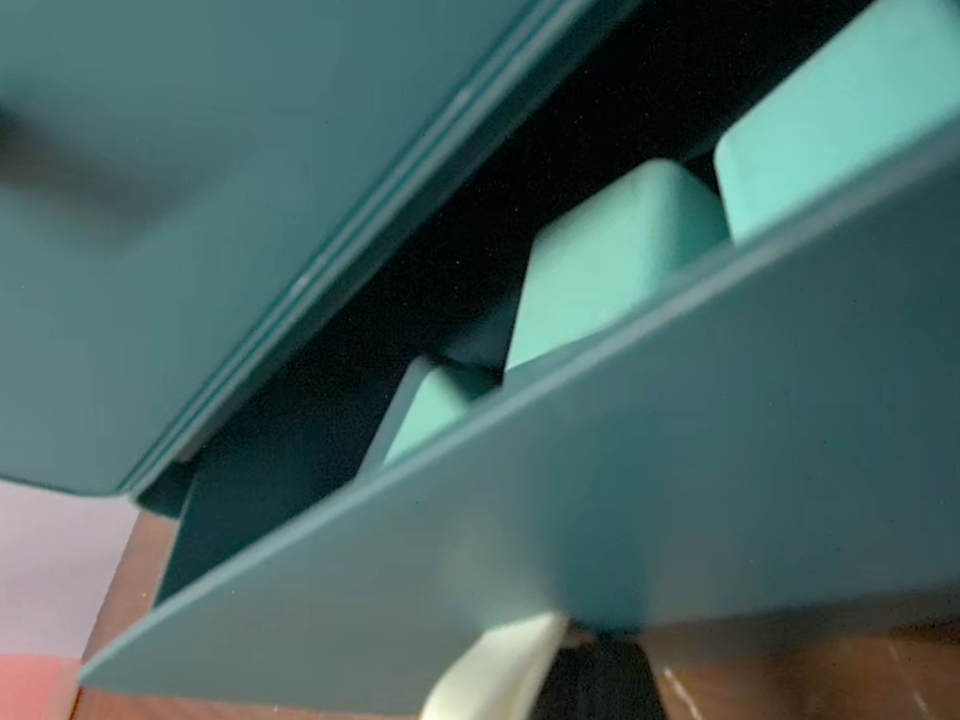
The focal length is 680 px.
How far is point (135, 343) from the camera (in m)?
0.097
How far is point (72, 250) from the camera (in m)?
0.080
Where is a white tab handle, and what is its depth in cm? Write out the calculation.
Location: (485, 694)
Edges: (440, 678), (530, 714)
Size in the image = sqrt((530 - 440)^2 + (714 - 678)^2) = 97 px
Actual size ≈ 1.1 cm
Distance = focal length * actual size / size in the image = 680 * 1.1 / 97 = 7.7 cm
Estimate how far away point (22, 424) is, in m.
0.110
